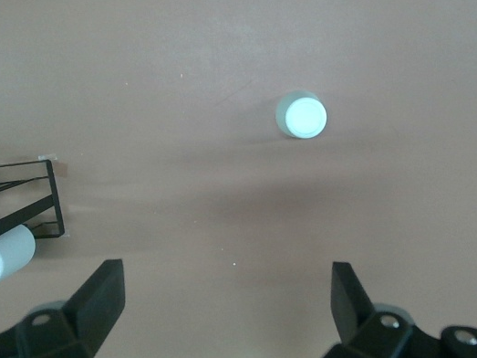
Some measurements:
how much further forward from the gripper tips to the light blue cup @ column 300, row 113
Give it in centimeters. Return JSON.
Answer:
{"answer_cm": 32.3}
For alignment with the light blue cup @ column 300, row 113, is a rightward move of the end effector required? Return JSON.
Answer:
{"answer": true}
